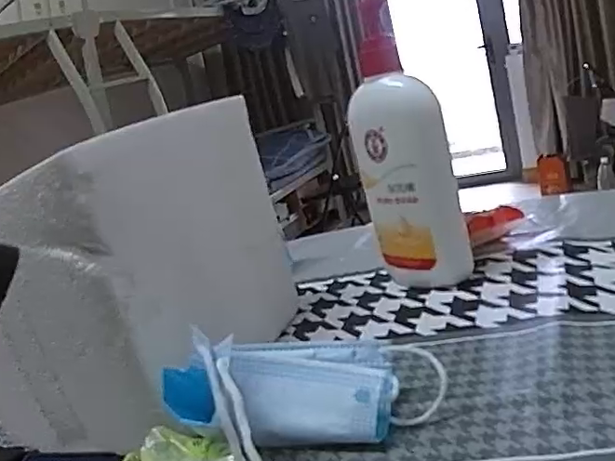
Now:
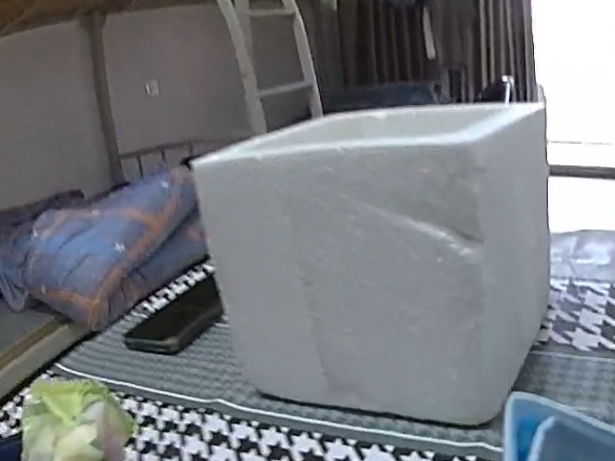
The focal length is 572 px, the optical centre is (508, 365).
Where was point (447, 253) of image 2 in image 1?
[77, 273]
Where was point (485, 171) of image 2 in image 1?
[92, 177]
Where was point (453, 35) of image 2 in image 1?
[319, 70]
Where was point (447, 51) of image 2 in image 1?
[315, 87]
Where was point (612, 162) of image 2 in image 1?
[495, 165]
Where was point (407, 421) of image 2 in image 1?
hidden
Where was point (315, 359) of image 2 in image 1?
[40, 411]
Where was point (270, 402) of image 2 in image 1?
out of view
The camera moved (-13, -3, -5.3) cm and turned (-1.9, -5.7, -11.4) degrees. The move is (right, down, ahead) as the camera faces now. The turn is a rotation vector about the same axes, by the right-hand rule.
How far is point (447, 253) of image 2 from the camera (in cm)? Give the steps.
In image 1: (77, 273)
Lens distortion: too large to triangulate
Estimated depth: about 26.8 cm
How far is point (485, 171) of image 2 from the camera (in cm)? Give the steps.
In image 1: (92, 177)
Lens distortion: too large to triangulate
Estimated depth: about 25.4 cm
